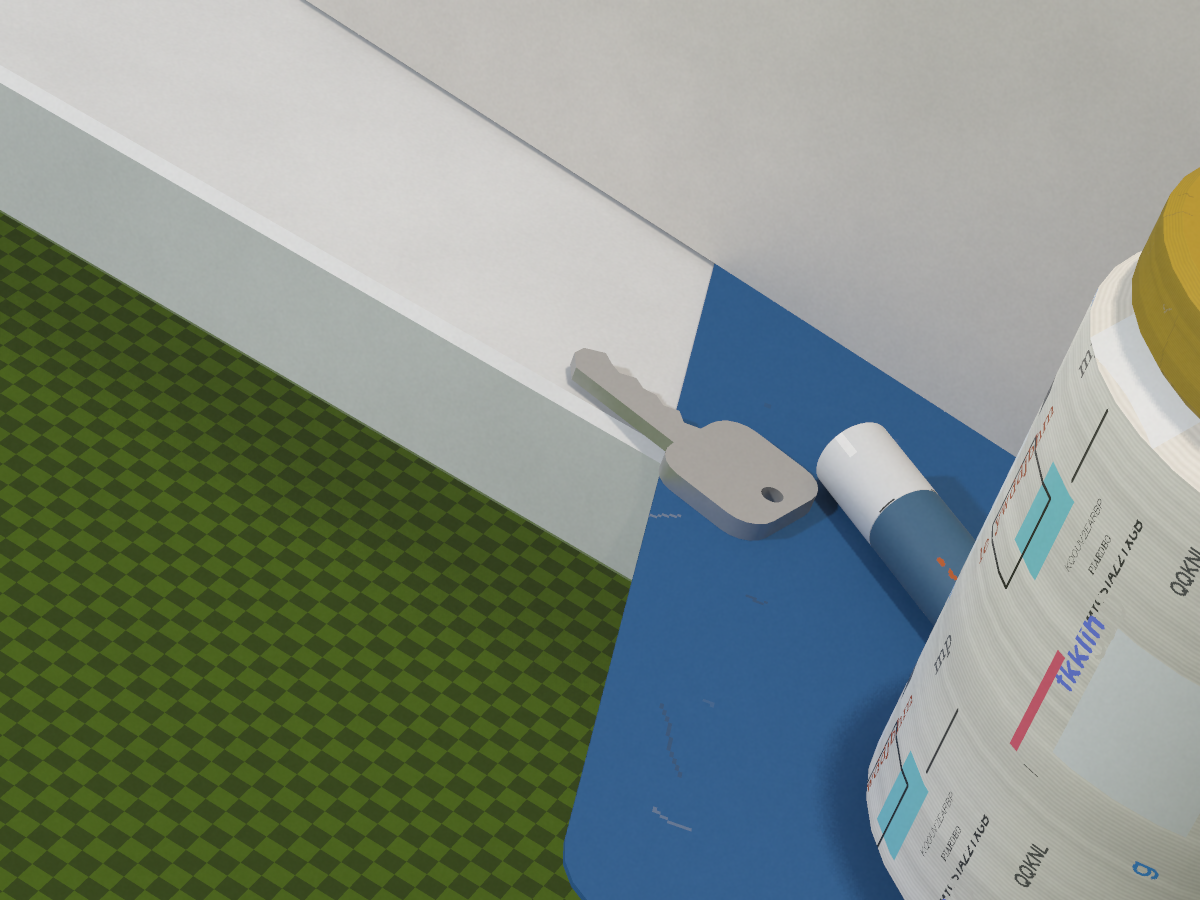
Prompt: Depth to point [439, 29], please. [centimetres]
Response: Close to 64.9 centimeters.

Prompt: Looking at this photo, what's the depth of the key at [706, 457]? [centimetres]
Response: 57.9 centimeters or so.

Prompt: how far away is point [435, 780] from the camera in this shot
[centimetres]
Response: Around 152.7 centimeters.

